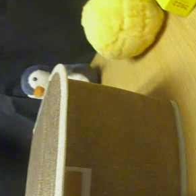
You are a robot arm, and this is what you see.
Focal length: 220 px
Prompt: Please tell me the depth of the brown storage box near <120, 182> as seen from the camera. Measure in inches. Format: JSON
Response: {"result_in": 7.6}

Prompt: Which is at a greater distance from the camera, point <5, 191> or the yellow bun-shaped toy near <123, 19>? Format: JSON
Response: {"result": "point <5, 191>"}

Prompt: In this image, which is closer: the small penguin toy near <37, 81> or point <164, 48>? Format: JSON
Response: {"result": "point <164, 48>"}

